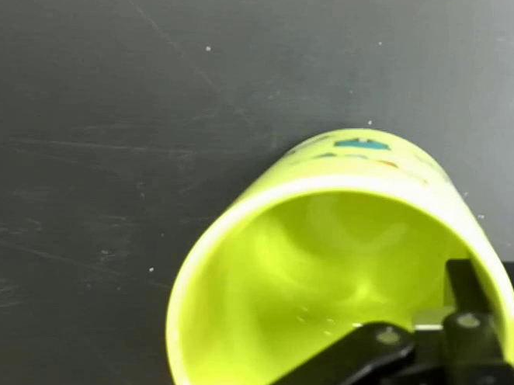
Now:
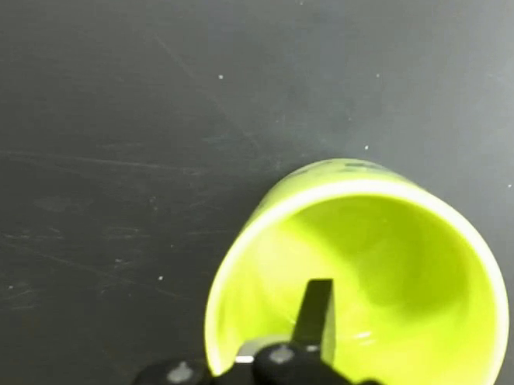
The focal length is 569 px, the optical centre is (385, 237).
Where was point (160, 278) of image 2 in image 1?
[150, 269]
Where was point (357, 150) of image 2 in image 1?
[360, 126]
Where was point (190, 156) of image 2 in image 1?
[178, 137]
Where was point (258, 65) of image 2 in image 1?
[250, 35]
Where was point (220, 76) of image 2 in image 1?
[208, 48]
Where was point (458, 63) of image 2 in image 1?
[467, 27]
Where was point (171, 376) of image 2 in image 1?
on the gripper
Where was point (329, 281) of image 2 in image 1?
moved
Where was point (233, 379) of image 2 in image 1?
on the gripper
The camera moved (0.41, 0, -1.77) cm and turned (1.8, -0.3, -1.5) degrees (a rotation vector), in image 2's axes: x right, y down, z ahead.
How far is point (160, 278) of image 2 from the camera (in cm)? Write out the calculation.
Match in image 1: (150, 269)
Lens distortion: small
Without the rotation = (150, 269) rotated by (-1.8, 0.3, 1.5) degrees = (152, 281)
Shift in x = 152 - 160 = -8 px, too small to triangulate
Depth: about 24.6 cm
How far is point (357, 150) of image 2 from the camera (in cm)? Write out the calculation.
Match in image 1: (360, 126)
Lens distortion: small
Without the rotation = (360, 126) rotated by (-1.8, 0.3, 1.5) degrees = (366, 144)
Shift in x = 366 - 357 = 9 px, too small to triangulate
Depth: about 24.4 cm
